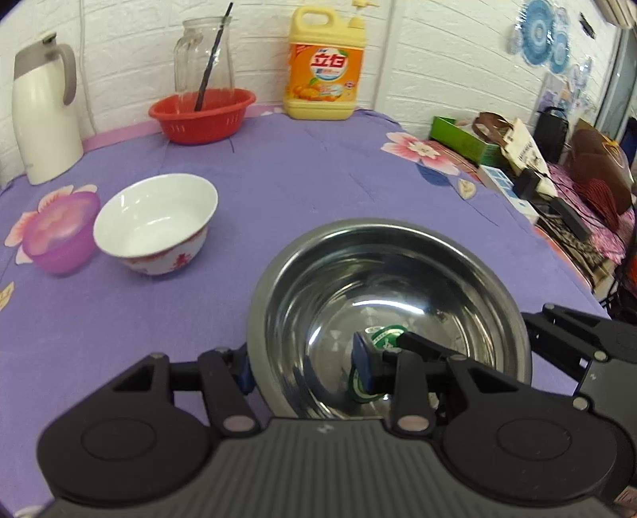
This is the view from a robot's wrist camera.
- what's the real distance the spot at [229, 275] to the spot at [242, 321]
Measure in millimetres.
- 48 millimetres
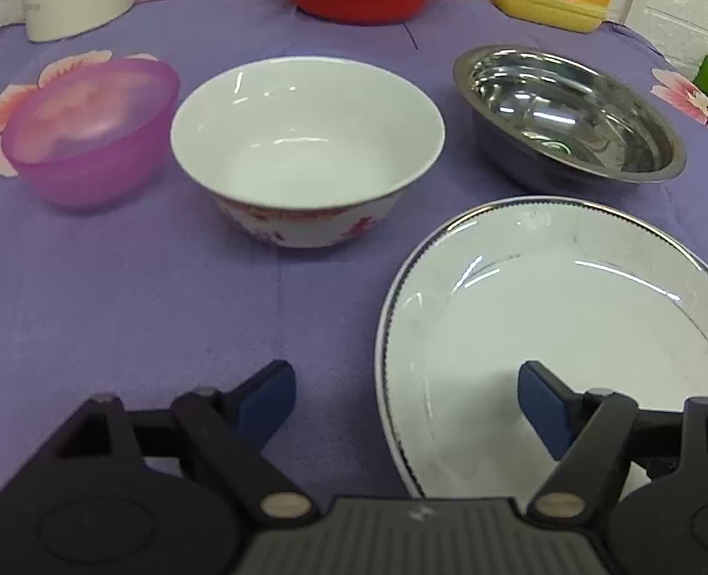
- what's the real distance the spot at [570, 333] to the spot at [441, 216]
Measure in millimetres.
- 86 millimetres
